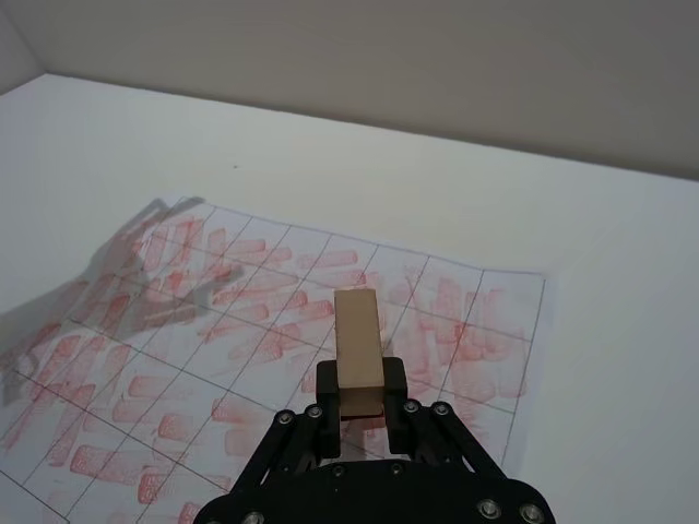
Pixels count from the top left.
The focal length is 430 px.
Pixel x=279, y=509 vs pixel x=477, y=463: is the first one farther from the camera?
nope

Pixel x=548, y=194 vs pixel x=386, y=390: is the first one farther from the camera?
yep

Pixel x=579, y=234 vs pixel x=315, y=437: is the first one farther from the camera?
yep

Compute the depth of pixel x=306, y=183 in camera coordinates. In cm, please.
32.1

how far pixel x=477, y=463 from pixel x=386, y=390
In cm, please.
4.8

